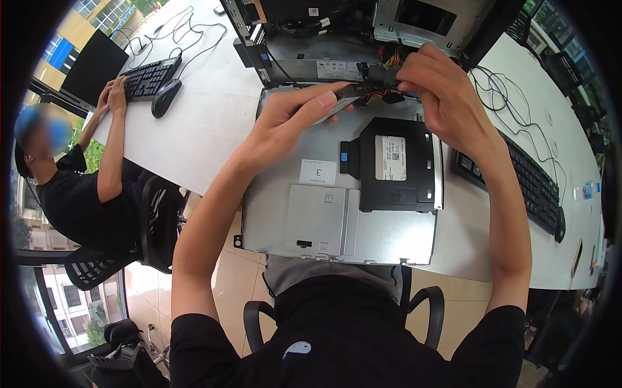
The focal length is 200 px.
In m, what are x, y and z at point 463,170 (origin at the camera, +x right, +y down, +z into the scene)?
(0.240, -0.036, 0.254)

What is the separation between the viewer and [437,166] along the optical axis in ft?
0.810

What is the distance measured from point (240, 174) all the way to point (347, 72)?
0.214 m

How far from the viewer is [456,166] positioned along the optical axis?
25.8 cm

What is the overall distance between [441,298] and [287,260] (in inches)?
18.00

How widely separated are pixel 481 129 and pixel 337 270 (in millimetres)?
430

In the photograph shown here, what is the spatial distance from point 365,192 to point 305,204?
0.082 m

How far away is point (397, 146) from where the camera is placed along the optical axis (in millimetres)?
258

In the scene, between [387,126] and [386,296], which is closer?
[387,126]

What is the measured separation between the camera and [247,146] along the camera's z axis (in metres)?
0.212

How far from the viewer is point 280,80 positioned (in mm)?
286

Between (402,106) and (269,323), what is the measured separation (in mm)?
612

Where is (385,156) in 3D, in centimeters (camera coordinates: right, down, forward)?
(9.8, -5.0, 25.9)

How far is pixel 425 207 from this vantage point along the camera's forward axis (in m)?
0.250

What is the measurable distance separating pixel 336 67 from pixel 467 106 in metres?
0.195

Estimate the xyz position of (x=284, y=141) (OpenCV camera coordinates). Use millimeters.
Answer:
(-29, -50, 188)

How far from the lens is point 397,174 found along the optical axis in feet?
0.842

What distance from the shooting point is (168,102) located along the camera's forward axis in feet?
1.078

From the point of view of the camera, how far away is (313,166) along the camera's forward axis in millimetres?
283
